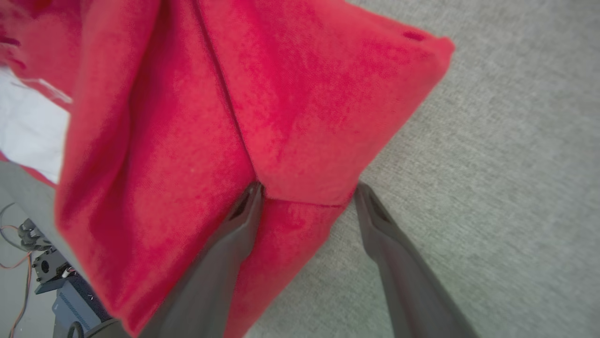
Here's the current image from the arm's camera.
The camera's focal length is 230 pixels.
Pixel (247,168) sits 10.5 cm from the camera.
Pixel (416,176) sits 9.0 cm from the camera.
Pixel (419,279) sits 6.2 cm from the camera.
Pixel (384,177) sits 9.3 cm from the camera.
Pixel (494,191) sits 8.4 cm from the camera.
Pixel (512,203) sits 8.3 cm from the camera.
